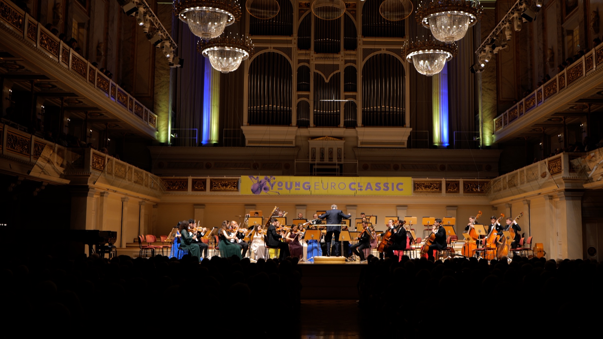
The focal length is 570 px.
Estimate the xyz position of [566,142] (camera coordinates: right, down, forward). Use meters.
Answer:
(9.50, -0.97, 20.05)

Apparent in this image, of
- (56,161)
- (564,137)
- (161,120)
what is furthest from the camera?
(161,120)

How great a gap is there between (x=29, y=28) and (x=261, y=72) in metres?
11.5

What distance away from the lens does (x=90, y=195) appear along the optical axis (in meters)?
16.6

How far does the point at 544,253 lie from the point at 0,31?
50.2ft

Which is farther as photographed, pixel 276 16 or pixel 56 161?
pixel 276 16

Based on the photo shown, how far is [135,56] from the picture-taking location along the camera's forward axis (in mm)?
24127

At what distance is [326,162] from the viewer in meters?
23.6

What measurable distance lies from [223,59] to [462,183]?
40.3 feet

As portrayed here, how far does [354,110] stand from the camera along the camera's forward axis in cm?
2417

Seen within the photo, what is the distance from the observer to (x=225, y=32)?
898 inches

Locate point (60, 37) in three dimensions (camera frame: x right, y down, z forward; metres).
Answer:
(-6.54, -3.60, 16.13)

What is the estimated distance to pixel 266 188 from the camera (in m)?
21.3

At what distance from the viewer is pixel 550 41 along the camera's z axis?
70.0 feet

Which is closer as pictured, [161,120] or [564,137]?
[564,137]

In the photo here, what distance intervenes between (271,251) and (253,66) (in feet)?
31.7

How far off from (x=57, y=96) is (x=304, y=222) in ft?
27.4

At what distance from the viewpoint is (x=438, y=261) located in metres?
8.77

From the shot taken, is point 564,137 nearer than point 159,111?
Yes

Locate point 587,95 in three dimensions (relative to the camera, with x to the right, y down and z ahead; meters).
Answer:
(8.44, -2.18, 16.48)

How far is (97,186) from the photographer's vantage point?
55.5 ft

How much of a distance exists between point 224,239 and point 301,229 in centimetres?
241

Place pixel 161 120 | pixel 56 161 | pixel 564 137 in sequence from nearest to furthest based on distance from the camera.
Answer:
pixel 56 161, pixel 564 137, pixel 161 120
